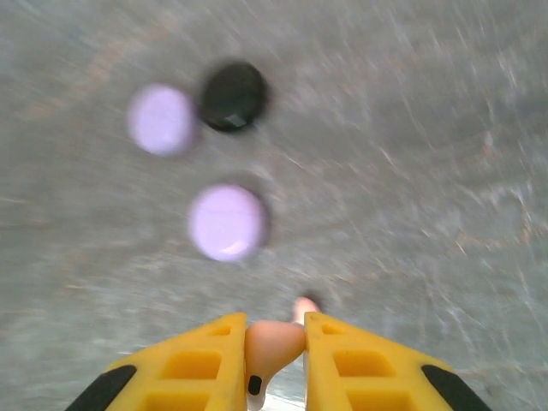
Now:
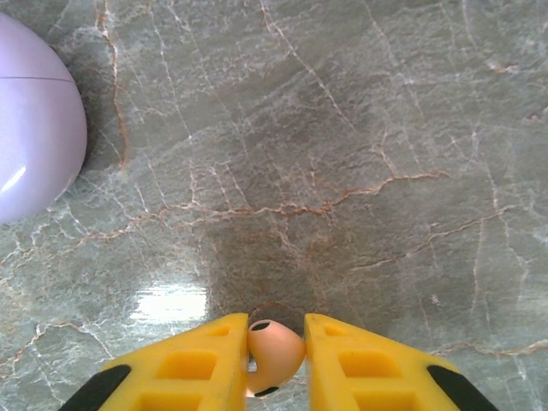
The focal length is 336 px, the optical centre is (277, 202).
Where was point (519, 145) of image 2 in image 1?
[438, 267]
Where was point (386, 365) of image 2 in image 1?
on the gripper
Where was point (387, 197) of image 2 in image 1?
[380, 280]
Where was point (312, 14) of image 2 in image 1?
[356, 204]
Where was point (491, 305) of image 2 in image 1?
[428, 344]
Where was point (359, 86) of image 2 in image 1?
[371, 232]
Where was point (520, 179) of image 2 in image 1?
[439, 282]
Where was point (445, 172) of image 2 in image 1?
[406, 273]
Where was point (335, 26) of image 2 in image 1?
[364, 209]
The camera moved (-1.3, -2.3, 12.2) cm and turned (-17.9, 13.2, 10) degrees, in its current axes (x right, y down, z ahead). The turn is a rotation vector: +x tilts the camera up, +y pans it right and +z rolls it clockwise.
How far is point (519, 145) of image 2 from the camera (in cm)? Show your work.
Same point in image 1: (438, 267)
Lens distortion: small
Corrected for the turn = (438, 267) rotated by (17.9, -13.2, -10) degrees = (350, 140)
Parallax in x = 350 - 519 = -169 px
Pixels from centre = 350 - 277 = 73 px
Depth = (focal length * move right - pixels from centre * move ahead) / parallax = (336 * (-1.3) - 73 * 12.2) / (-169) = (-436.8 - 890.6) / (-169) = -1327.4 / (-169) = 7.9 cm
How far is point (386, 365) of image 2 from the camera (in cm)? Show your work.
Same point in image 1: it moves with the camera, so can't triangulate
Depth ≈ 6.9 cm
